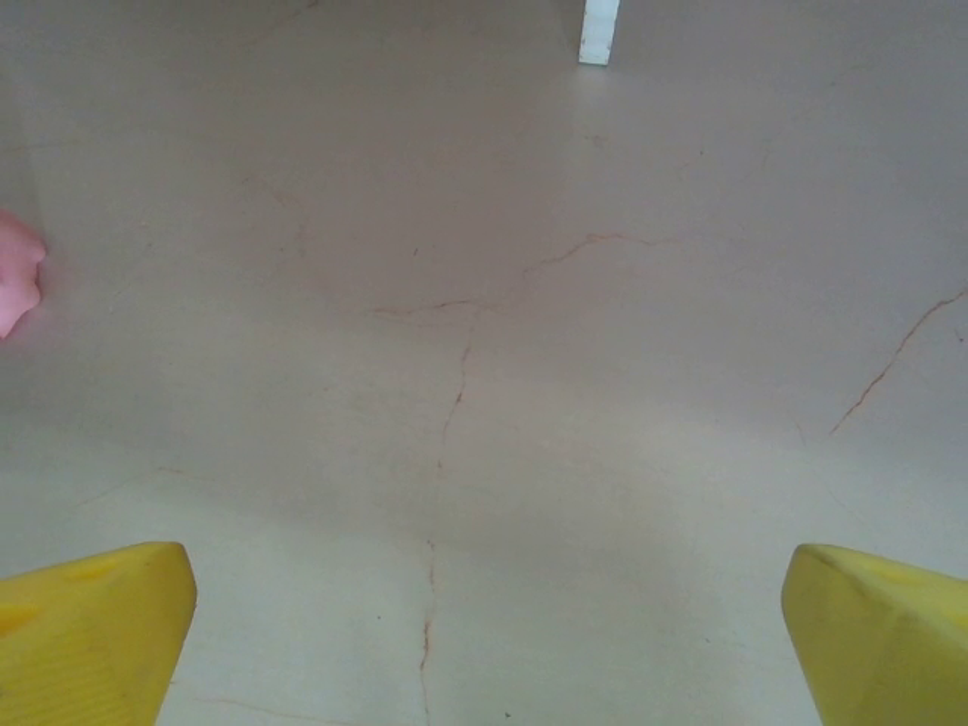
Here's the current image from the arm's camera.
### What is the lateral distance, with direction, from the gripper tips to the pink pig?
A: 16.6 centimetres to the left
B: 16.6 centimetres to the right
A

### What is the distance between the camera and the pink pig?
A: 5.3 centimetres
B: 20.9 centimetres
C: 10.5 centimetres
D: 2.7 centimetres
B

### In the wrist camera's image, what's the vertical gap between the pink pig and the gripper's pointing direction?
1.4 centimetres up

